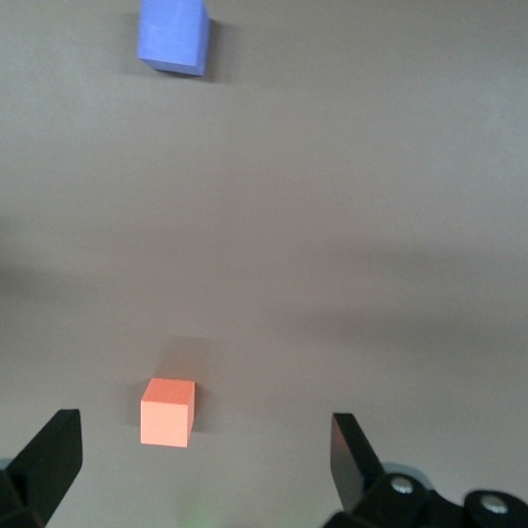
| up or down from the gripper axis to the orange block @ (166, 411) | down |
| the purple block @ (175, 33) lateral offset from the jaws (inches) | left: 1.9 |
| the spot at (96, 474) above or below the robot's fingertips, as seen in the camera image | below |
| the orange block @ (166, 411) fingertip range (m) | 0.398 |
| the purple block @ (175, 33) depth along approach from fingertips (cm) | 28.1 |
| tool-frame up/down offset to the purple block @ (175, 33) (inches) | up: 10.1 |
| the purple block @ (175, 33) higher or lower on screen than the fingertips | higher |
